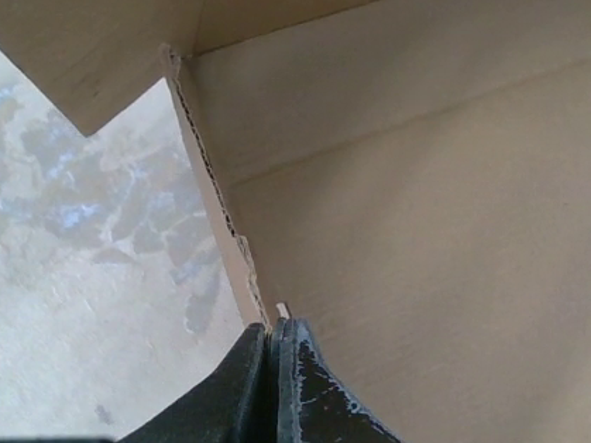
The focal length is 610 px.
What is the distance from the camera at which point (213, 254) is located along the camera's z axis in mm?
307

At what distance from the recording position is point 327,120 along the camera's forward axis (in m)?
0.296

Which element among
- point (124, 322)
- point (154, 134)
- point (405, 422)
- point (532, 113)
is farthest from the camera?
point (154, 134)

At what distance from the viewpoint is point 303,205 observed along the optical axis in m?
0.294

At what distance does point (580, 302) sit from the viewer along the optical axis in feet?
0.935

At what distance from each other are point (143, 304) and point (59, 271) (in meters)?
0.048

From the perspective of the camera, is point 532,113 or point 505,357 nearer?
point 505,357

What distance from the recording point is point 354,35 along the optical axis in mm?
288

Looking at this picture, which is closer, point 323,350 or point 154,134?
point 323,350

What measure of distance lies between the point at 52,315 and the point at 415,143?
197 millimetres

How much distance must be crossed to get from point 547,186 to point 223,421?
10.18 inches

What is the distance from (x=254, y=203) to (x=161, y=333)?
7.6 cm

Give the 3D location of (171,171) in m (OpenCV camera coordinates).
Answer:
(-0.067, -0.027, 0.332)

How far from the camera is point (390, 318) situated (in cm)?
28.0

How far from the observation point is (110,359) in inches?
11.14

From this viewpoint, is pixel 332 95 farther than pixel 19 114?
No

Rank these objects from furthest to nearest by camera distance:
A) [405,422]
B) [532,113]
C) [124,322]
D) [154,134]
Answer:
[154,134] → [532,113] → [124,322] → [405,422]

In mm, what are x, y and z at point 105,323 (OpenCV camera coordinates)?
(-91, 49, 291)

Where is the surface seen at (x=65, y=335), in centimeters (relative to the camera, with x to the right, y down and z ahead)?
(-11.0, 5.4, 29.0)

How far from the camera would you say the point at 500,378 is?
27.2cm

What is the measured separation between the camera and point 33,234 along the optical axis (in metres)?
0.318

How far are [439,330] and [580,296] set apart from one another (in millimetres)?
72

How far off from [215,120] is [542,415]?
0.200 metres
